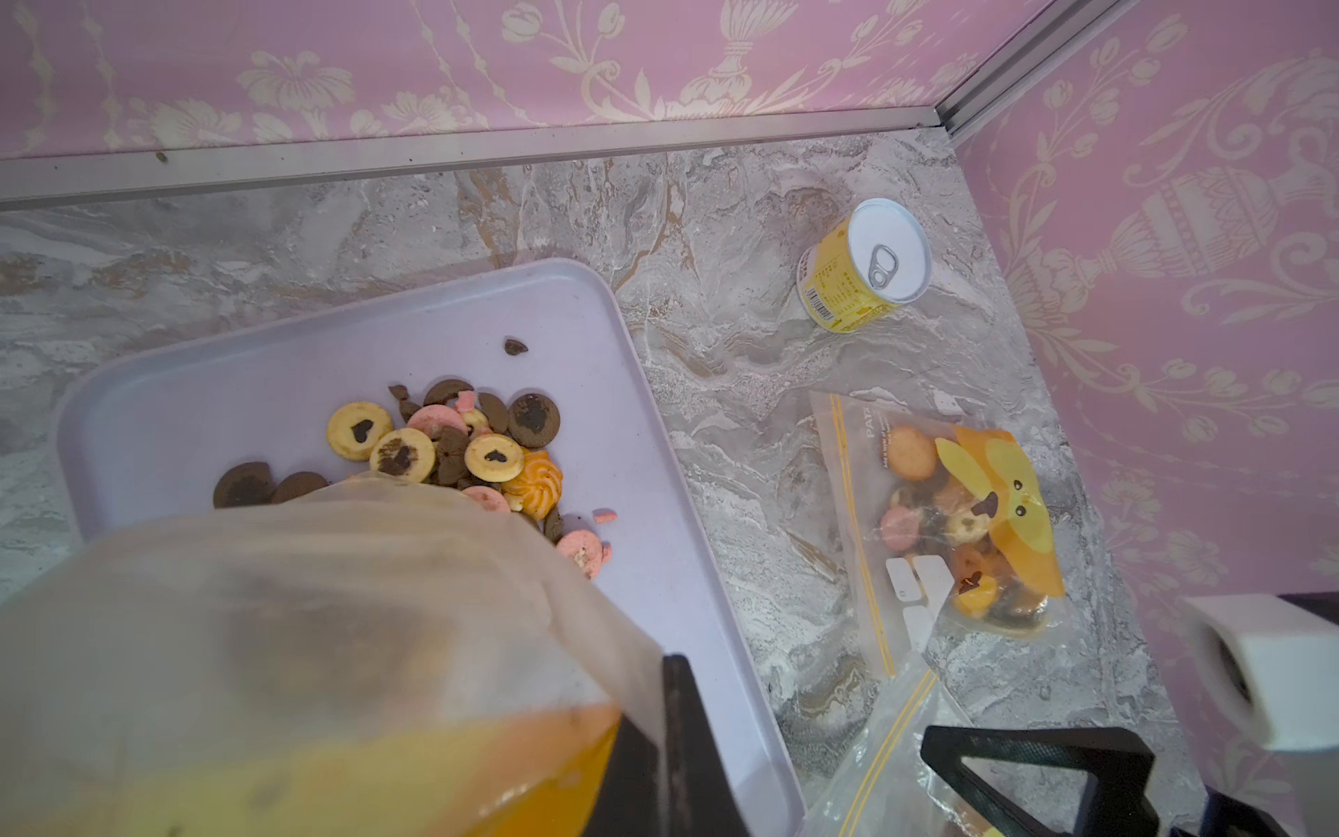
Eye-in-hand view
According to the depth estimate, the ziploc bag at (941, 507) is 35cm from the camera.
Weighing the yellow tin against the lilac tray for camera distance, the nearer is the lilac tray.
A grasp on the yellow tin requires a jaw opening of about 7cm.
